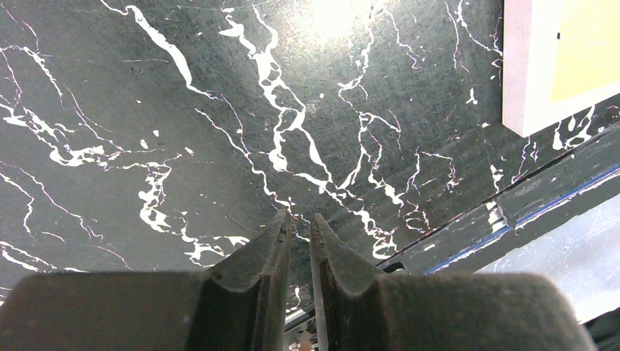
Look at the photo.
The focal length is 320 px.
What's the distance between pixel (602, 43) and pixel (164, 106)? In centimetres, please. 30.2 cm
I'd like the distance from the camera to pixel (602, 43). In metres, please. 0.220 m
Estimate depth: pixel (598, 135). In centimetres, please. 31.3 cm
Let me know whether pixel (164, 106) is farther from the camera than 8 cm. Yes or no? Yes
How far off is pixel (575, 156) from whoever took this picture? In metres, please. 0.324 m
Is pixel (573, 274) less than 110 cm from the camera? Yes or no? Yes
